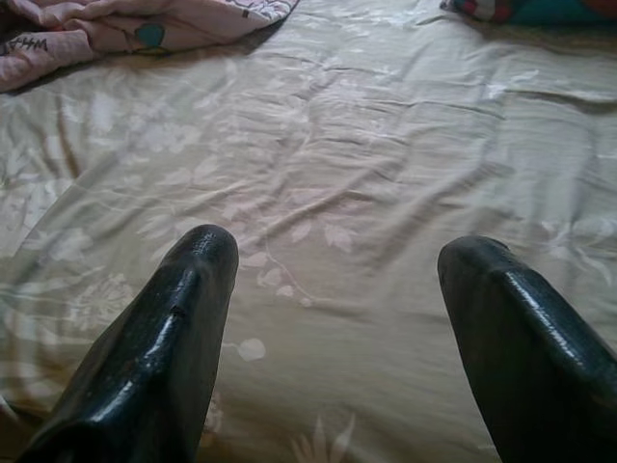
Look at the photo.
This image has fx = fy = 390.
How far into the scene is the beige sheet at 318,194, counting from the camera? 45.8 centimetres
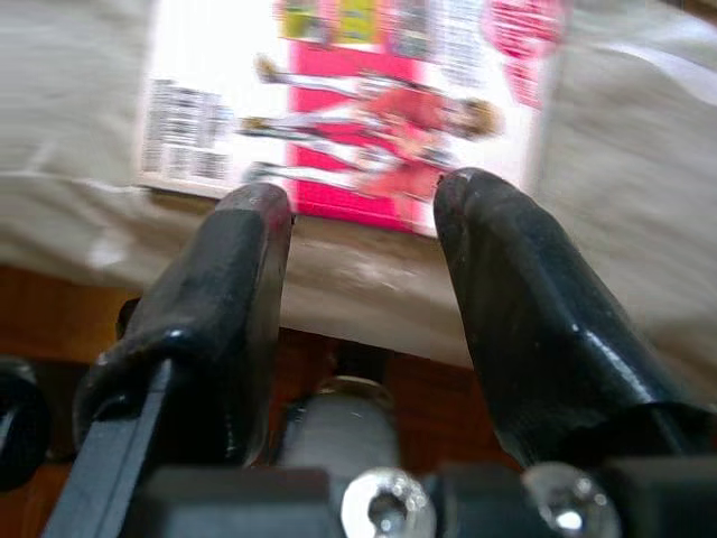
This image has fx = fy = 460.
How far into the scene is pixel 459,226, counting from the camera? 8.7 centimetres
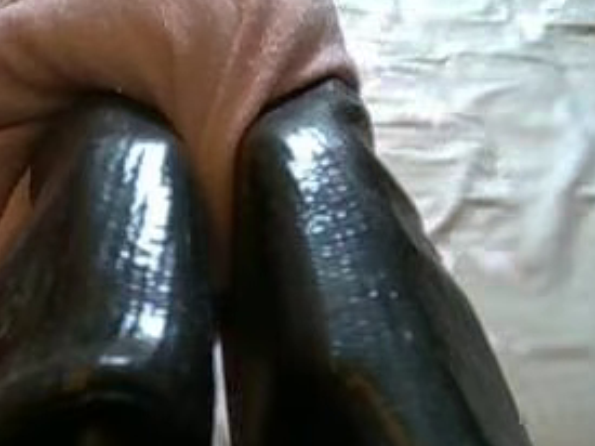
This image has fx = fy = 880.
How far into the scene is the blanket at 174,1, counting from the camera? 7.5 centimetres
